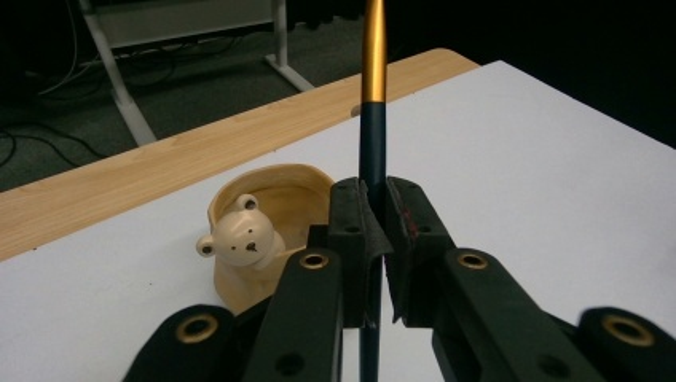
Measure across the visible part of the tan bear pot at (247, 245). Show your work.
True size ~ 9.3 cm
Opposite edges: (214, 282), (304, 166)
Apparent size = sqrt((304 - 214)**2 + (282 - 166)**2) = 147 px
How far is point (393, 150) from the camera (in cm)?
36.1
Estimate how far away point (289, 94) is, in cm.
165.3
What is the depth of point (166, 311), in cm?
23.0
